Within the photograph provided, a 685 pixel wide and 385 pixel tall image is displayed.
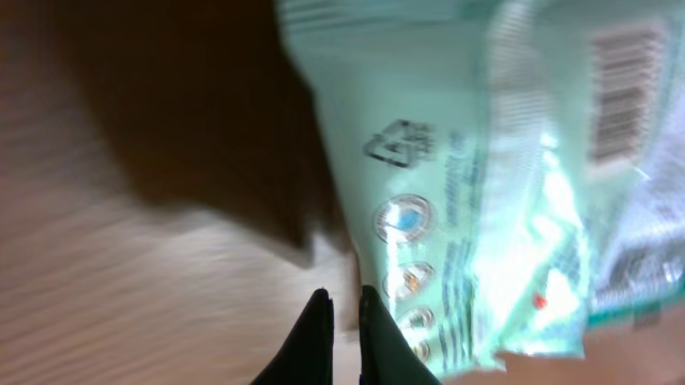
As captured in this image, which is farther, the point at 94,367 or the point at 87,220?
the point at 94,367

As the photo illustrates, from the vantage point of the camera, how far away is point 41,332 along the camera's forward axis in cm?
9.0

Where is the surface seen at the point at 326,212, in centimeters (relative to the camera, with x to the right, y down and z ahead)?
(-0.3, 0.6, 9.1)

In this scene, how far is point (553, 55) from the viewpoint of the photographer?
7.8cm

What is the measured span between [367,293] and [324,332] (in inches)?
0.64

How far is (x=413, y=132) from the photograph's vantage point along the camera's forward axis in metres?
0.08

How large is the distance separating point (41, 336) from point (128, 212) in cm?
4.8

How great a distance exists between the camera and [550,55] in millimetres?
78

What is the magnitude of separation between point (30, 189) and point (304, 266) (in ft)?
0.21

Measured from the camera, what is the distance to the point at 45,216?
7.3cm

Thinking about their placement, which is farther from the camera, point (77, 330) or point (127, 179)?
point (77, 330)

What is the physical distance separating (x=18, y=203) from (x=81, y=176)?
0.01 meters

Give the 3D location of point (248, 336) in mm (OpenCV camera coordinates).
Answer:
(-30, 48, 114)

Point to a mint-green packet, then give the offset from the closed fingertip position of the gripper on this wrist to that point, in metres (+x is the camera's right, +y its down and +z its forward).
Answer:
(460, 183), offset (0.032, -0.037, -0.005)

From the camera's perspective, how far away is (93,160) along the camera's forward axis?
0.07m

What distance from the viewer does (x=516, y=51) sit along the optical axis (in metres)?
0.08

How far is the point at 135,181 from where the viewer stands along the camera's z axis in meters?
0.07
